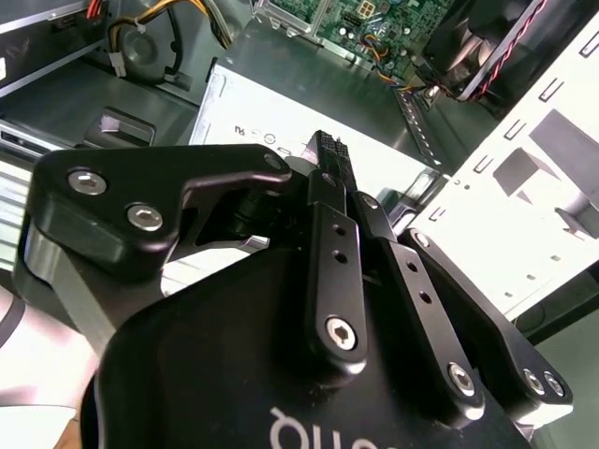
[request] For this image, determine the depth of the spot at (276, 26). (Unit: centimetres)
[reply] 27.7 cm
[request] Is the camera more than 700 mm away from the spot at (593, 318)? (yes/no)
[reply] yes
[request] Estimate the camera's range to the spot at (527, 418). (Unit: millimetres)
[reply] 86 mm
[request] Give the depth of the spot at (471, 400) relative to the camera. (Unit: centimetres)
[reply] 7.0 cm
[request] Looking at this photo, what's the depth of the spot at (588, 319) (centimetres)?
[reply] 168.3 cm
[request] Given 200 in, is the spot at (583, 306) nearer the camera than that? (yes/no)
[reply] yes
